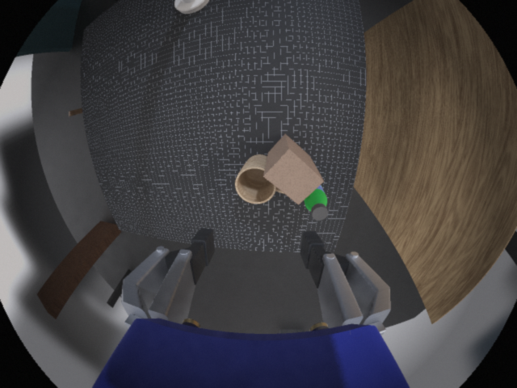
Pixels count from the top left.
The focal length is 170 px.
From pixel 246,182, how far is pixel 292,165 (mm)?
167 millimetres.
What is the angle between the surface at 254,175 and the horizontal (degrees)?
1 deg.
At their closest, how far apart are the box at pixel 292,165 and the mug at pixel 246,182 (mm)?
5 millimetres.
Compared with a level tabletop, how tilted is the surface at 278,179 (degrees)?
0 deg.
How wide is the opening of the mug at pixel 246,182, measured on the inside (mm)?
73 millimetres.
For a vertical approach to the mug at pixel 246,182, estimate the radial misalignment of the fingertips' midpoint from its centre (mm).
67 millimetres.
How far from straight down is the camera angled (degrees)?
29 deg.
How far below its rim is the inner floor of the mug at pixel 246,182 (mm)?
86 millimetres.
